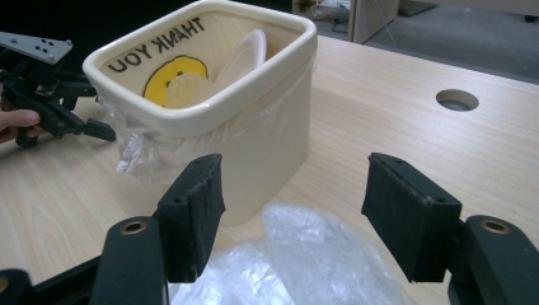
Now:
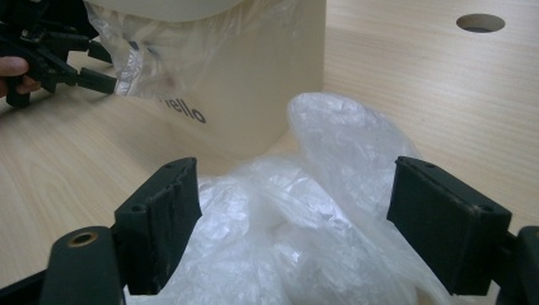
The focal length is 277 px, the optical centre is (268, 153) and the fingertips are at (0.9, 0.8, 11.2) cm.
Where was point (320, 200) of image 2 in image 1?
[282, 301]
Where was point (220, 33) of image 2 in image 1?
[209, 142]
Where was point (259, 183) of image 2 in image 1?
[233, 280]
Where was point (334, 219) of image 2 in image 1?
out of view
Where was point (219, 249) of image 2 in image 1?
out of view
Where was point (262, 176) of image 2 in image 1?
[236, 272]
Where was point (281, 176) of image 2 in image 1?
[253, 271]
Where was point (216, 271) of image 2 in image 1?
out of view
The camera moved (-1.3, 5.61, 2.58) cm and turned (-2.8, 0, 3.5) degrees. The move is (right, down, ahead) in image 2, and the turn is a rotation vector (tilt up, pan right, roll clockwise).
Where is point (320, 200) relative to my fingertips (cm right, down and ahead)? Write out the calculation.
In image 1: (282, 301)
Lens distortion: small
Without the rotation = (282, 301) rotated by (2.8, 0, -3.5) degrees = (290, 283)
Disparity in y = 283 - 200 = 83 px
Pixels from centre = 283 - 153 = 130 px
Depth = (focal length * move down - pixels from centre * move ahead) / disparity = (277 * 5.61 - 130 * 2.58) / 83 = (1553.97 - 335.4) / 83 = 1218.57 / 83 = 14.7 cm
Right of the camera = (x - centre x) * depth / focal length = (320 - 268) * 14.7 / 277 = 2.8 cm
Down from the camera = (y - centre y) * depth / focal length = (200 - 153) * 14.7 / 277 = 2.5 cm
Offset = (right, down, depth) - fingertips = (2.8, 2.5, 14.7) - (0.9, 0.8, 11.2) = (1.9, 1.7, 3.5) cm
Would the fingertips close on that exact spot? no
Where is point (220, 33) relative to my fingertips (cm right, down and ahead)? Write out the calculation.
In image 1: (209, 142)
Lens distortion: small
Without the rotation = (209, 142) rotated by (2.8, 0, -3.5) degrees = (208, 132)
Disparity in y = 132 - 33 = 99 px
Pixels from centre = 132 - 153 = -21 px
Depth = (focal length * move down - pixels from centre * move ahead) / disparity = (277 * 5.61 - (-21) * 2.58) / 99 = (1553.97 - (-54.18)) / 99 = 1608.15 / 99 = 16.2 cm
Right of the camera = (x - centre x) * depth / focal length = (220 - 268) * 16.2 / 277 = -2.8 cm
Down from the camera = (y - centre y) * depth / focal length = (33 - 153) * 16.2 / 277 = -7.0 cm
Offset = (right, down, depth) - fingertips = (-2.8, -7.0, 16.2) - (0.9, 0.8, 11.2) = (-3.7, -7.8, 5.0) cm
Would the fingertips close on that exact spot? no
